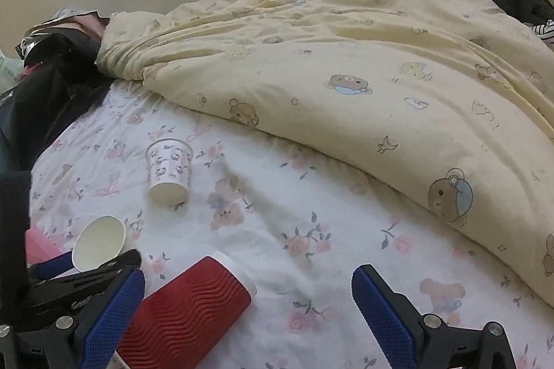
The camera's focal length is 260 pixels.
Operator: Is the width of the patterned cup over 5 inches?
Robot: no
Operator: what sideways direction should the patterned cup move in to be centred in the image horizontally?
Robot: right
